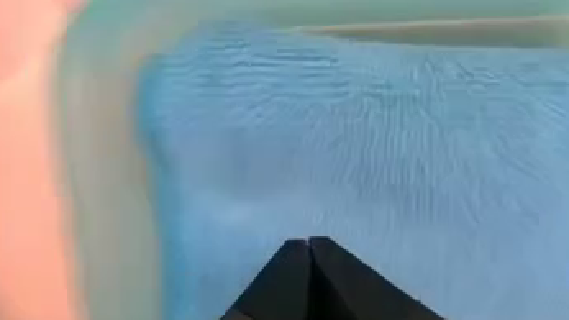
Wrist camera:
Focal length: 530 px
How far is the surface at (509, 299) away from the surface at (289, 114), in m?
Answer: 0.081 metres
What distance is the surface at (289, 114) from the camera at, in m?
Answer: 0.145 metres
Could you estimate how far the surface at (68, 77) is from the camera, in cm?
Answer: 15.4 centimetres
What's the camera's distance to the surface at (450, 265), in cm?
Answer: 15.1 centimetres
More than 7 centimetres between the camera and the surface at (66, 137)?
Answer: yes
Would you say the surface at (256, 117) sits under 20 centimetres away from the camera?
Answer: yes
